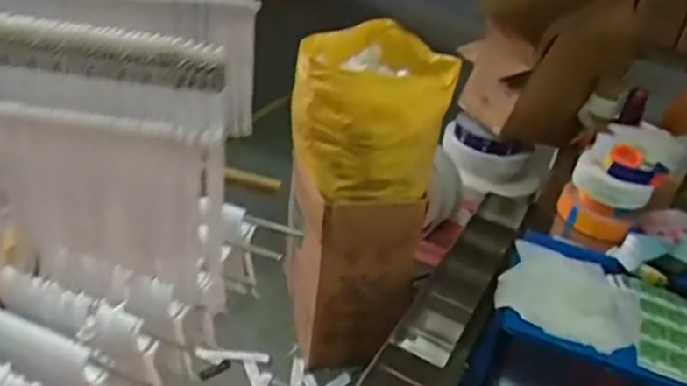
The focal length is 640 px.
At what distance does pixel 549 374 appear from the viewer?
148.1 cm

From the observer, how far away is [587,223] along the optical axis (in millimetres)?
1781

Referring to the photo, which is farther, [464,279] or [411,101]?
[464,279]

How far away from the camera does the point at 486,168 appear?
233.1 cm

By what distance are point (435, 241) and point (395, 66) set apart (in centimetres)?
64.4

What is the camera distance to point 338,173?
1.447 meters

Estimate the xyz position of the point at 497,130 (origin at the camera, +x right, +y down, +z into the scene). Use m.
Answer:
(0.557, -0.226, 2.332)

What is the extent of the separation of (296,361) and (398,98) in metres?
0.846

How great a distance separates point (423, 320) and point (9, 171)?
1.413 meters

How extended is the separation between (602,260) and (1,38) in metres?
1.706

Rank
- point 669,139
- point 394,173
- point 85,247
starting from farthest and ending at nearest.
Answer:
point 669,139
point 394,173
point 85,247

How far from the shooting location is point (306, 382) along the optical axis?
172.9 cm

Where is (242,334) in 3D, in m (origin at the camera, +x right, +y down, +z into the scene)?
(-0.280, 0.392, 1.767)

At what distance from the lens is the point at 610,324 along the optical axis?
145.4cm

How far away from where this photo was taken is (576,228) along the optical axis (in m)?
1.794

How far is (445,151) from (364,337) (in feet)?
2.848

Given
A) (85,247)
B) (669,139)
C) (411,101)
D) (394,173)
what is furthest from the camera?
(669,139)

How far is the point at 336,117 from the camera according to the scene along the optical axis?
1389mm

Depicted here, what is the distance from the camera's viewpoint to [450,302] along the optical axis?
5.548 ft

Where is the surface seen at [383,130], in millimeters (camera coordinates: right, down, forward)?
(84, -131, 1347)

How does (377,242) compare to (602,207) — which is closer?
(377,242)

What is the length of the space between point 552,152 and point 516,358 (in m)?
1.265

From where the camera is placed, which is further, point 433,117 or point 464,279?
point 464,279
